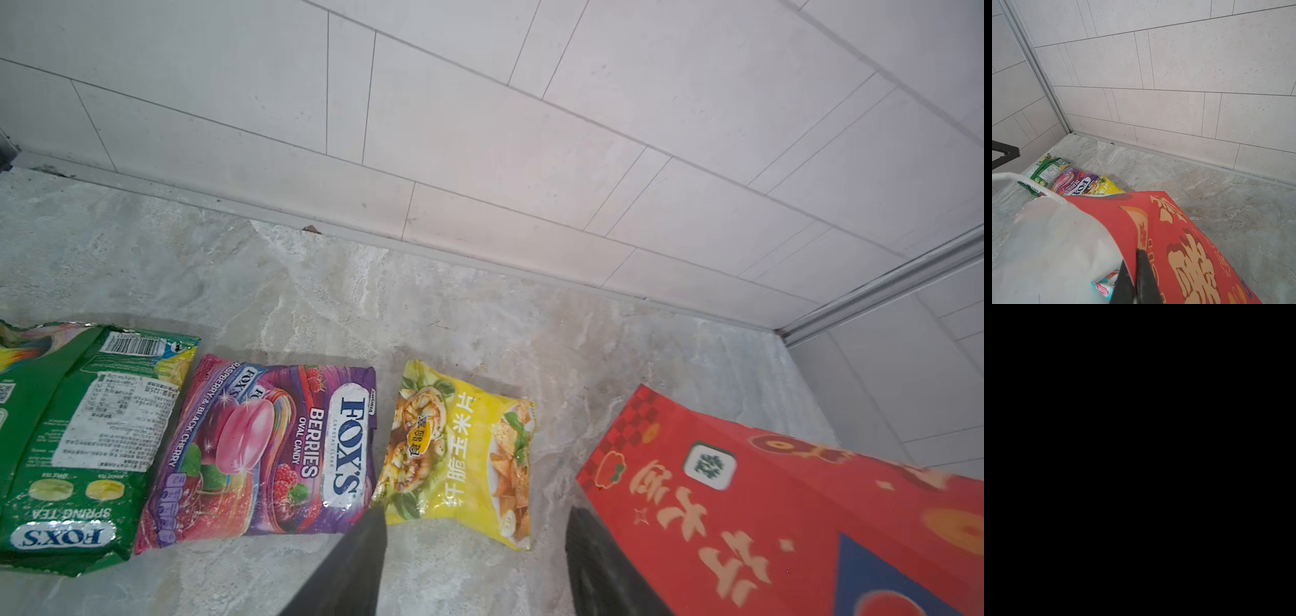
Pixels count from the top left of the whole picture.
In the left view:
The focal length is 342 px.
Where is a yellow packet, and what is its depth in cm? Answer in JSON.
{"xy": [462, 452], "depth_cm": 30.2}
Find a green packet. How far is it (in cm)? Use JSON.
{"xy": [80, 438], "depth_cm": 22.5}
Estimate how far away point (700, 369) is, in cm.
54.8
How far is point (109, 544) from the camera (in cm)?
21.5
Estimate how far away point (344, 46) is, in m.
0.305
